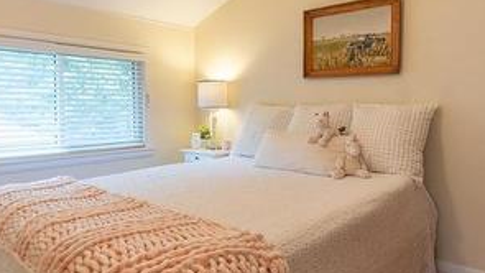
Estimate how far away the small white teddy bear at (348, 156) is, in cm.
210.0
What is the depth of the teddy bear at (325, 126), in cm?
228.2
